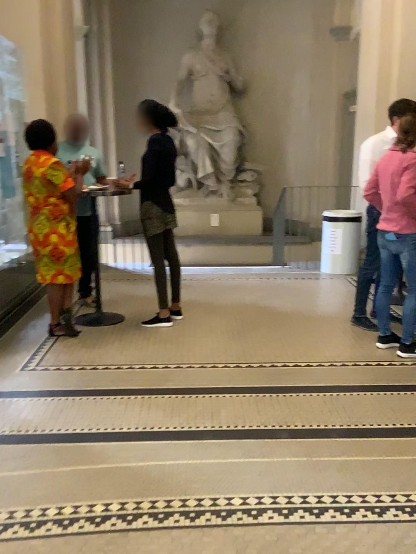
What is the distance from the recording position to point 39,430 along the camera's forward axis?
318 cm

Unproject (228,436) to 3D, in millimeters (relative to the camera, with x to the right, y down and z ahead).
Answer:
(104, 806, 3089)

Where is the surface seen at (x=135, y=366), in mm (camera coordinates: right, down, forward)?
(-484, 604, 4129)

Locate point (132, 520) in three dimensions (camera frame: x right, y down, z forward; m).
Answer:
(-0.30, 0.96, 2.40)

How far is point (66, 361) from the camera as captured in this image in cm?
426

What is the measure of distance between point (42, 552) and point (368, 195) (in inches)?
127

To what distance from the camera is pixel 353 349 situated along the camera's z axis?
4435 mm

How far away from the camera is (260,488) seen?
8.49 feet

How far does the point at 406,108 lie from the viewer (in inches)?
164

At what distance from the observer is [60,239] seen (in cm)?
456

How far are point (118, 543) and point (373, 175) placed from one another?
305cm

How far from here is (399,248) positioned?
169 inches

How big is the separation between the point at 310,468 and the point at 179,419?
846mm

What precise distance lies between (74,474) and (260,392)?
4.34ft

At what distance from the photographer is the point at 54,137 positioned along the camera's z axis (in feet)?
15.0

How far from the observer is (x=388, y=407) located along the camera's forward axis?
134 inches
